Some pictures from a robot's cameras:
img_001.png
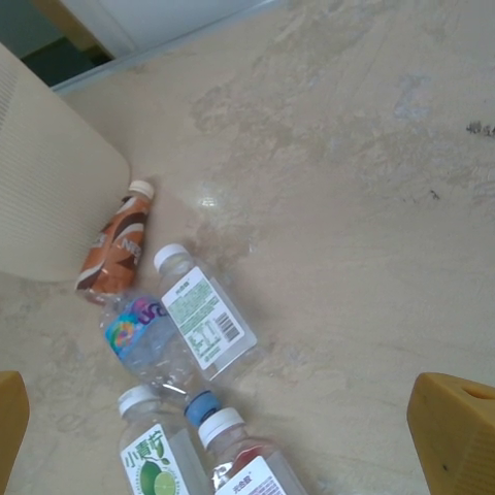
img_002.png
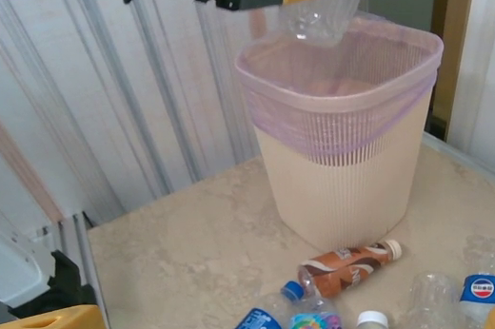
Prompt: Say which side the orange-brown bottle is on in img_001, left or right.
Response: Left.

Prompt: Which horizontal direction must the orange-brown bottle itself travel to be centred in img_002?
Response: Left.

